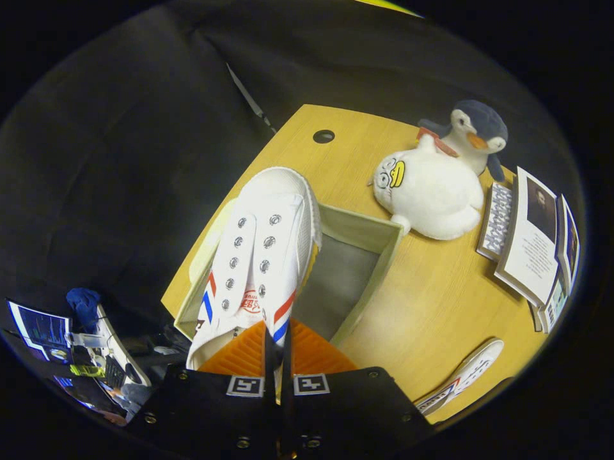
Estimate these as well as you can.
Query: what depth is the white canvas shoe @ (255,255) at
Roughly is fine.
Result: 0.13 m
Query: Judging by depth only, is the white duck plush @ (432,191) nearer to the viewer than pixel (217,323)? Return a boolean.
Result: false
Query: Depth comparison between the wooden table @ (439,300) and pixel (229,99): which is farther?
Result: pixel (229,99)
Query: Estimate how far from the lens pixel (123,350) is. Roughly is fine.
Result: 0.45 m
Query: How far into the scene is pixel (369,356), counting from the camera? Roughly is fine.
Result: 0.30 m
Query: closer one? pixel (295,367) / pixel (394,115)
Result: pixel (295,367)
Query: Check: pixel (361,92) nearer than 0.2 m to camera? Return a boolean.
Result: false
